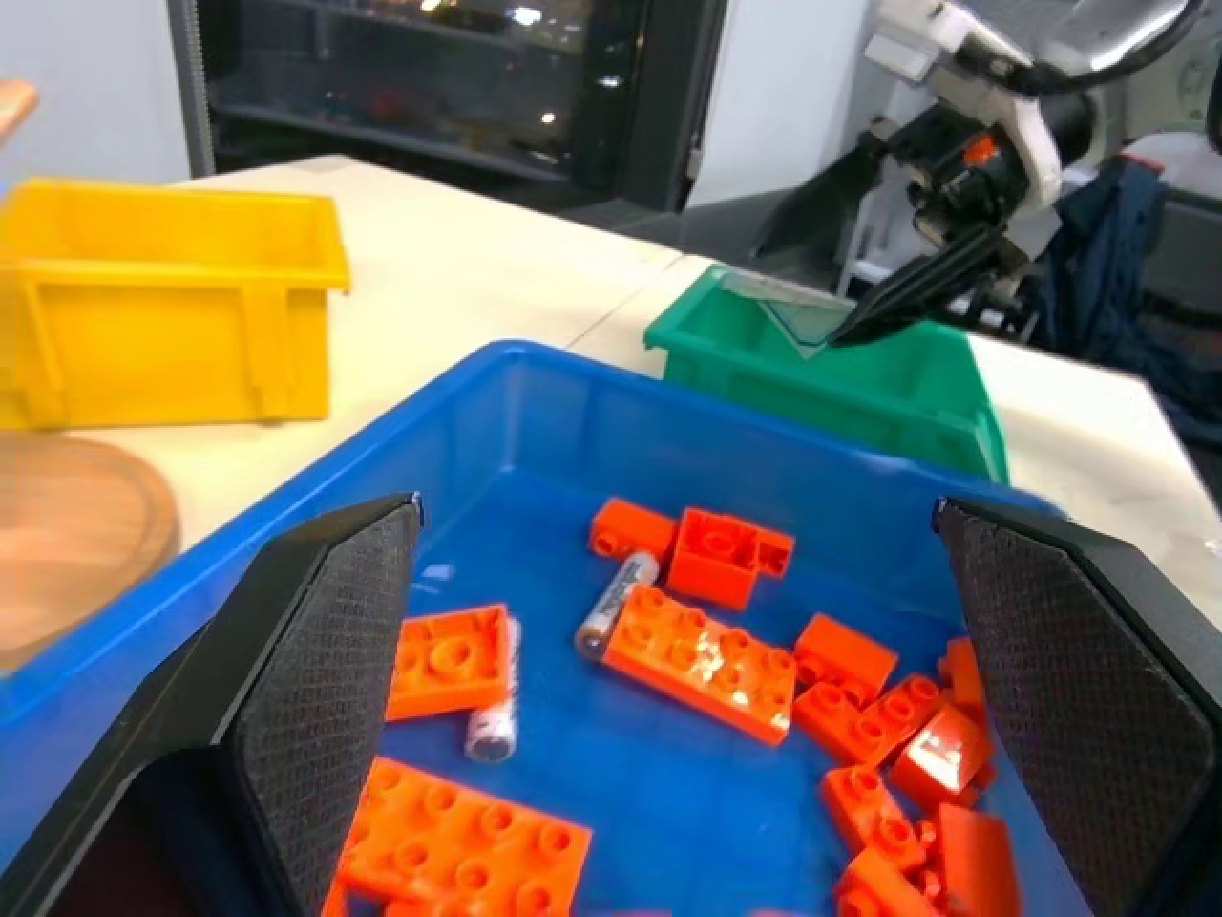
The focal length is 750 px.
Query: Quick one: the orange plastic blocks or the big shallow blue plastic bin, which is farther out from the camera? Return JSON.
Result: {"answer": "big shallow blue plastic bin"}
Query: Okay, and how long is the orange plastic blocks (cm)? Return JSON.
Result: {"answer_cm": 5.9}
